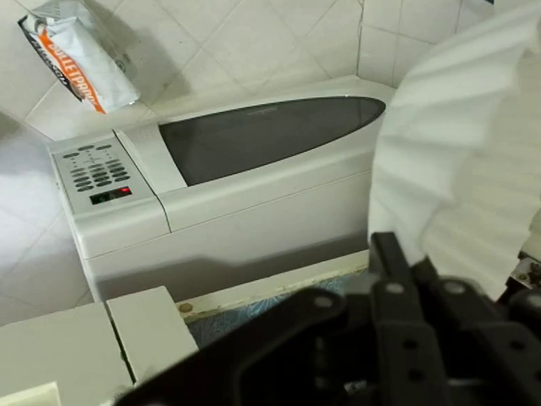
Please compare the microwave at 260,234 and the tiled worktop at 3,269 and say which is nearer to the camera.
the microwave
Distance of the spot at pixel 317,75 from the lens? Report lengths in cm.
roughly 80.0 centimetres
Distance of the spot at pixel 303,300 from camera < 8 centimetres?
no
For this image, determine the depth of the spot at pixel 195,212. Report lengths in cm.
roughly 49.7 centimetres
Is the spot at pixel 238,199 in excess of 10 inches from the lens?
yes
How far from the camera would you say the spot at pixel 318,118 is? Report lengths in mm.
roughly 669 millimetres
